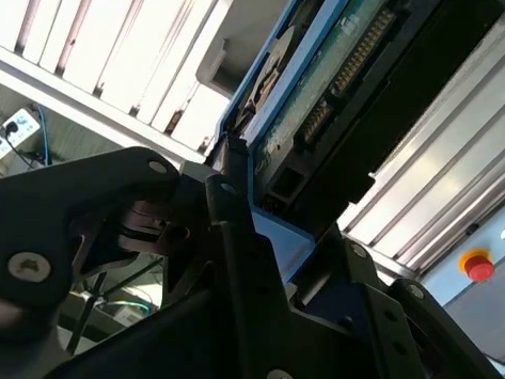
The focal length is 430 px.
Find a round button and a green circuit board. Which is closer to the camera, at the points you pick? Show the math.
Round button: at (480, 268), depth ≈ 47.2 cm
Green circuit board: at (347, 43), depth ≈ 11.7 cm
Depths: 11.7 < 47.2
Closer to the camera: green circuit board
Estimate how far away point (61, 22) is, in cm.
39.1
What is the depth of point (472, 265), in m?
0.476
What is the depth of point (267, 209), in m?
0.132
